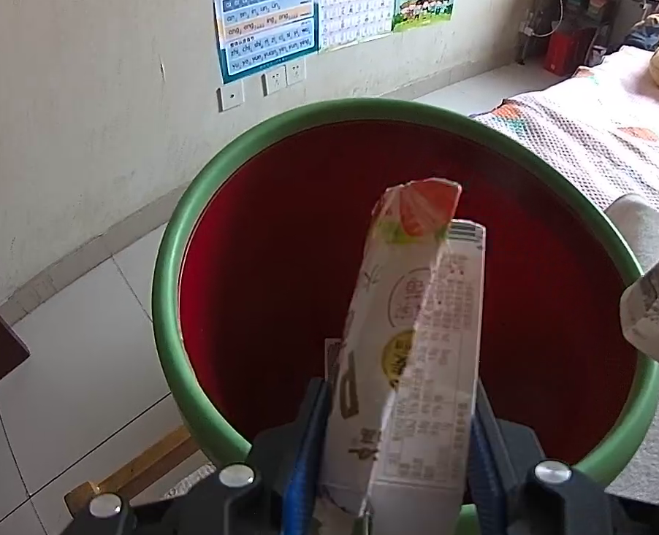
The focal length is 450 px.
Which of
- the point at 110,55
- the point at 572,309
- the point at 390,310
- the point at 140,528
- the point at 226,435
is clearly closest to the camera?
the point at 140,528

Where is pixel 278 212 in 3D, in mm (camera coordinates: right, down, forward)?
(-31, -33, 268)

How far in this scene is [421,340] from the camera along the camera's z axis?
98 millimetres

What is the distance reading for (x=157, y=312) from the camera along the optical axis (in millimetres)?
169

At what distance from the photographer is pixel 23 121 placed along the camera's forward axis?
3.103ft

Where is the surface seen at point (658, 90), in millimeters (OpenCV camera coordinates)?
(1154, -663, 1208)

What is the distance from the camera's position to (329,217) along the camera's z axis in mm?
293

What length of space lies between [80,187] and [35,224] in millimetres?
182

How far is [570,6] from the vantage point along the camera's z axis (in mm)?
2071

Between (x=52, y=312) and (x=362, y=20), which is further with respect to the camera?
(x=362, y=20)

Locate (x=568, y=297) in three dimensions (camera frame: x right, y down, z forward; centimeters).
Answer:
(13.8, 1.7, 23.5)

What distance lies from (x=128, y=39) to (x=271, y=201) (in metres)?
1.10

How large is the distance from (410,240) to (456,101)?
2123 millimetres

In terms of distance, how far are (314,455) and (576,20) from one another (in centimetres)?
289.8

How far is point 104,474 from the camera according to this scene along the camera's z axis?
3.042 feet

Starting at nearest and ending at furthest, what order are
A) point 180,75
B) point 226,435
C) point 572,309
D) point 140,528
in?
point 140,528 → point 226,435 → point 572,309 → point 180,75

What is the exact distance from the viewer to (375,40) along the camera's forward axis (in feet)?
5.35

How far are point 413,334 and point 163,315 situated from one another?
0.11 meters

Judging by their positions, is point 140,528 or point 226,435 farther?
point 226,435

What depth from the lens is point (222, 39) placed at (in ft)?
4.01

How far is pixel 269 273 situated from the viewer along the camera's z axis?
288 millimetres

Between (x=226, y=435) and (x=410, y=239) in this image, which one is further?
(x=226, y=435)

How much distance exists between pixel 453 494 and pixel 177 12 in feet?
4.37
